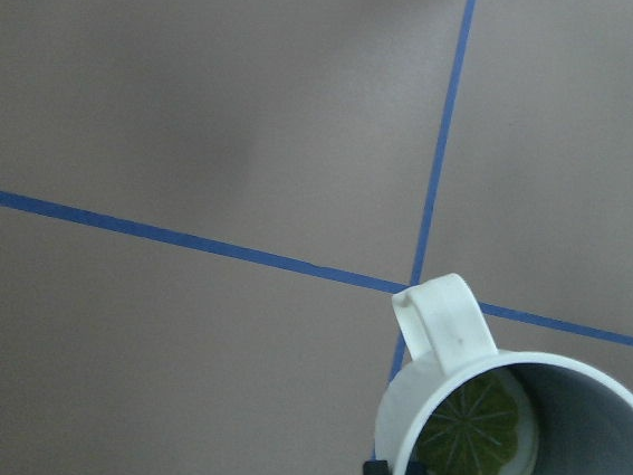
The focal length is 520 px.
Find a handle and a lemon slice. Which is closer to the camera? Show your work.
Handle: pixel (438, 312), depth ≈ 17.8 cm
Lemon slice: pixel (480, 433), depth ≈ 22.1 cm
Comparison: 17.8 < 22.1
Closer to the camera: handle
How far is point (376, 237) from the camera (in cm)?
46.2
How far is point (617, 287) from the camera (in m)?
0.576
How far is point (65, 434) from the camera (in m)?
0.361
